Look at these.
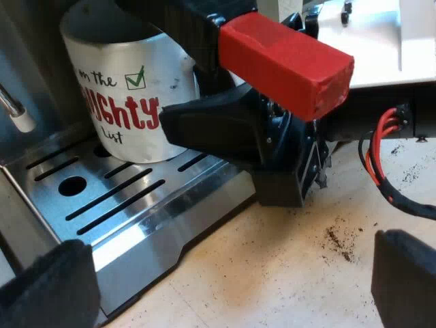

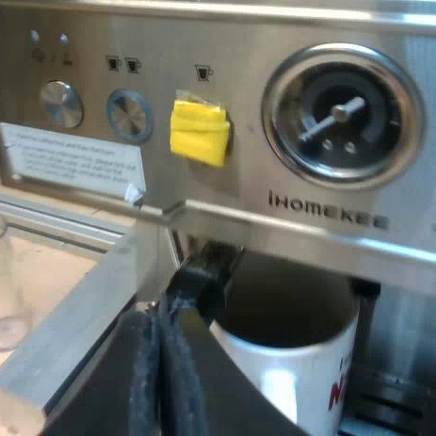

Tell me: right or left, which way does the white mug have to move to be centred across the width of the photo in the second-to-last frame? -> Right.
